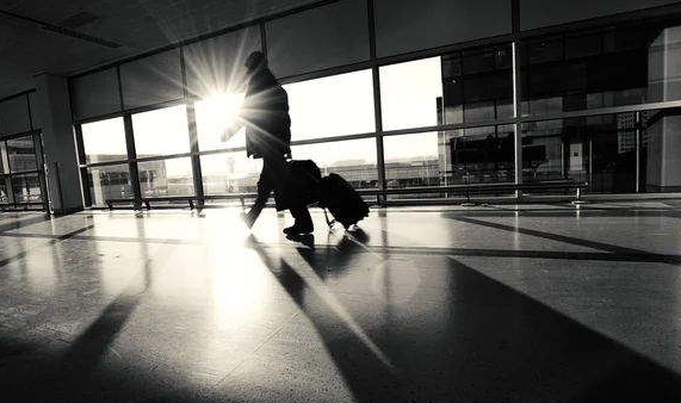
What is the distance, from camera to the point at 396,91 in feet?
22.9

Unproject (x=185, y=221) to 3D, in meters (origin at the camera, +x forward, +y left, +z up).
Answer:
(6.46, 2.89, -0.37)

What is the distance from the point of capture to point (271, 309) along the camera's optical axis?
2100 millimetres

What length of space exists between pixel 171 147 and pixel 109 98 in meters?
2.87

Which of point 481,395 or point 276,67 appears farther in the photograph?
point 276,67

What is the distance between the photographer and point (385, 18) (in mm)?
6598

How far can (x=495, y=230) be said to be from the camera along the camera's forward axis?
401cm

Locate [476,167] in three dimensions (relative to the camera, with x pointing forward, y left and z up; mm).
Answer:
(13284, -5132, 1286)

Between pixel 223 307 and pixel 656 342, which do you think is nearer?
pixel 656 342

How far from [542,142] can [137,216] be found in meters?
11.1

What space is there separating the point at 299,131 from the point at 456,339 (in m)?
6.71

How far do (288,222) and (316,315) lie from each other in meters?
3.63

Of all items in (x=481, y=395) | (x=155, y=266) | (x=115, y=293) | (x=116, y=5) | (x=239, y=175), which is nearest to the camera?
(x=481, y=395)

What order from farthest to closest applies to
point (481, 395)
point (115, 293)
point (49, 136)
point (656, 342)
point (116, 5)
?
point (49, 136), point (116, 5), point (115, 293), point (656, 342), point (481, 395)

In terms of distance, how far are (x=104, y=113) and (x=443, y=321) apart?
1160 centimetres

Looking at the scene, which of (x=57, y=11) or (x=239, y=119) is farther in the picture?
(x=57, y=11)

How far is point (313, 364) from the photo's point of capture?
1475 mm

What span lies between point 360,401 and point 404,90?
21.7 ft

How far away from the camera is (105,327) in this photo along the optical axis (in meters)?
1.99

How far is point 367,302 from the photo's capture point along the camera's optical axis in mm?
2096

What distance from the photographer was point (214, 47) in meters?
8.25

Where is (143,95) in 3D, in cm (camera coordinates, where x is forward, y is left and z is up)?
(927, 528, 283)

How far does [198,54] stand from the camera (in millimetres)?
8455
